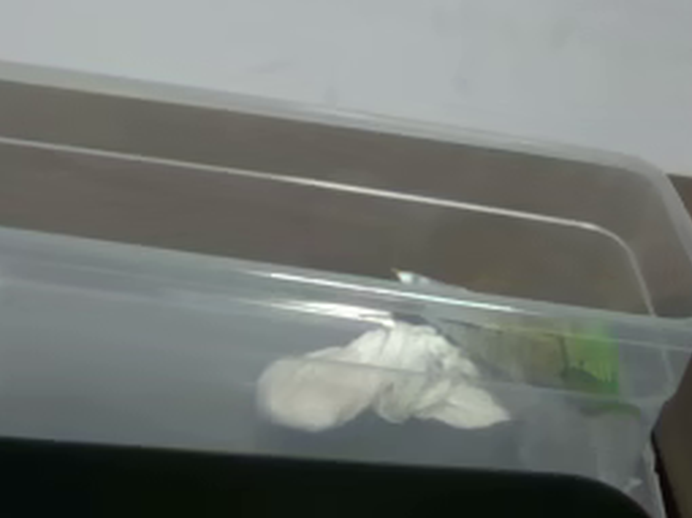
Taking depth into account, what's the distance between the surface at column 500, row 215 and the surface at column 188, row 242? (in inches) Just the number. 5.4
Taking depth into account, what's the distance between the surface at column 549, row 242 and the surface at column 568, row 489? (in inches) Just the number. 5.1
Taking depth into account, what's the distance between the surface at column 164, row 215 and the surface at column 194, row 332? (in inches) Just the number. 5.1
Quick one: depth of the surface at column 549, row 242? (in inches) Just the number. 14.7
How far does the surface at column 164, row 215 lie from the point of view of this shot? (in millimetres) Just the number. 388
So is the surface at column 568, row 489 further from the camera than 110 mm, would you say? yes
